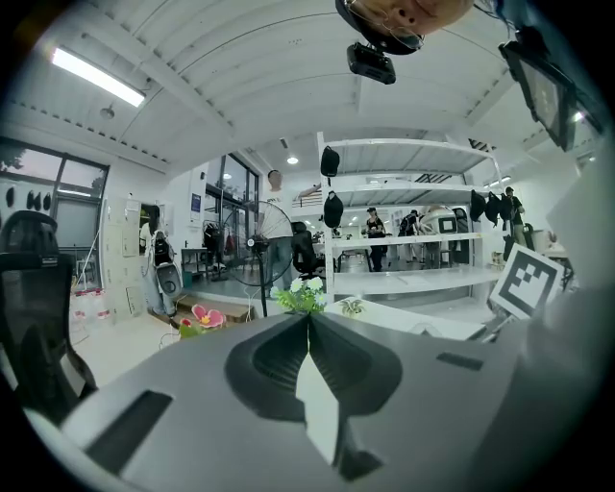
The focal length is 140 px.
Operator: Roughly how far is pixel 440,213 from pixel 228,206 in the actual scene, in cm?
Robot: 570.6 cm
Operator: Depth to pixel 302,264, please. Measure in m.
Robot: 2.342 m
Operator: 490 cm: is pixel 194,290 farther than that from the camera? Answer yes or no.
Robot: No
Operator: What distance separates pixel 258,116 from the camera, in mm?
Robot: 1645 mm
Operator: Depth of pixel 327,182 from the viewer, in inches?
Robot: 42.6 in
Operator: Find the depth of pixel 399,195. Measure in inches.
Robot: 46.5 in
